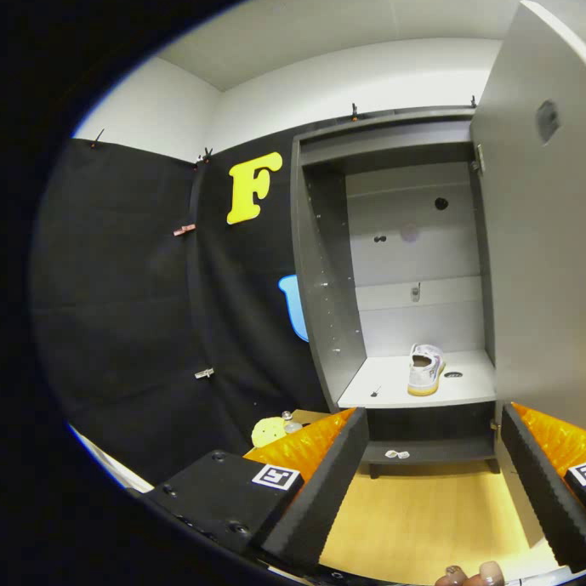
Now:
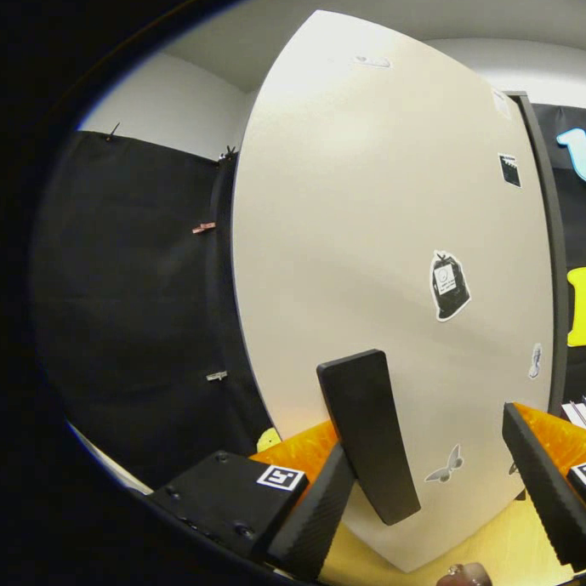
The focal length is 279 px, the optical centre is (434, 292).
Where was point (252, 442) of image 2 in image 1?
[242, 433]
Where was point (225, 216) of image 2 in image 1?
[206, 217]
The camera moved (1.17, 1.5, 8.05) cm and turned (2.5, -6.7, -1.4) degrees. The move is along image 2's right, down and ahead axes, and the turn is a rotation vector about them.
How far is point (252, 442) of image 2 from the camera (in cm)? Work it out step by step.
Match in image 1: (242, 433)
Lens distortion: too large to triangulate
Depth by eye ~ 80.0 cm
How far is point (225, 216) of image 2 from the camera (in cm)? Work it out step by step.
Match in image 1: (206, 217)
Lens distortion: too large to triangulate
Depth by eye ~ 85.3 cm
